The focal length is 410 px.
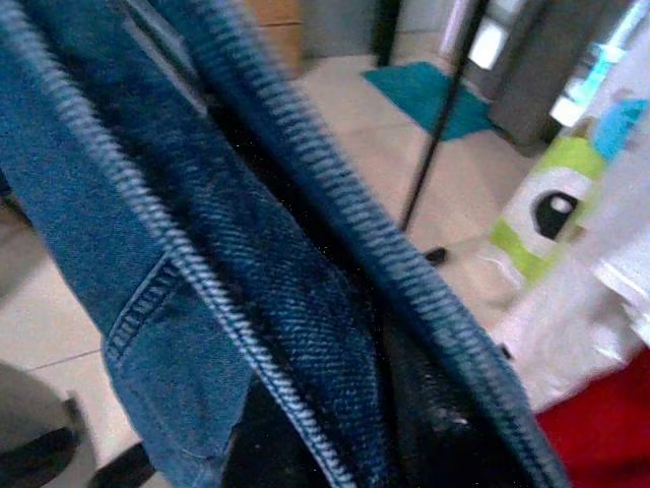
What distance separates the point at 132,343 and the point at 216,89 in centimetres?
9.1

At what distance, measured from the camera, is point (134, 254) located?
0.117m

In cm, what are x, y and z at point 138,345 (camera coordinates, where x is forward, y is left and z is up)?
(12.4, 5.6, -3.3)

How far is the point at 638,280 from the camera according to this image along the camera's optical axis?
34.5cm

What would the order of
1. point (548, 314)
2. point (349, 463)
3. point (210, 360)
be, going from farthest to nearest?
point (548, 314)
point (210, 360)
point (349, 463)

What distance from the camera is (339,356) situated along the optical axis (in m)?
0.065

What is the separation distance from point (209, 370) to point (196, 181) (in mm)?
73

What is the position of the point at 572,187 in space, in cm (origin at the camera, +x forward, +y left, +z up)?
(58.8, -35.8, 7.2)

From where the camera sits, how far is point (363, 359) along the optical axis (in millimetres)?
67

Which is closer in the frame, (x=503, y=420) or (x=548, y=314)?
(x=503, y=420)

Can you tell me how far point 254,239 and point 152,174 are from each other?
18 mm

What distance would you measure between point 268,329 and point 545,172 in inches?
27.00

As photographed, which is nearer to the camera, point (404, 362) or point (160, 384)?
point (404, 362)

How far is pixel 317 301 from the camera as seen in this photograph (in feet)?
0.219

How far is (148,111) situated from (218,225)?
0.023m

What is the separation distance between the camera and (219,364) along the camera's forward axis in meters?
0.115

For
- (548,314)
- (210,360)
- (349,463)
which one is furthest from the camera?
(548,314)

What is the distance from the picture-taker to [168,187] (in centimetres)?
6.2

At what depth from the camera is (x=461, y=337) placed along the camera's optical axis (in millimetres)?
64

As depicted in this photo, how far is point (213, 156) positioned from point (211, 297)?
0.078ft

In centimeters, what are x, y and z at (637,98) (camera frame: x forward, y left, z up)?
(48.3, -37.0, 16.5)

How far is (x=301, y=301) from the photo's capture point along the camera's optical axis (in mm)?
65
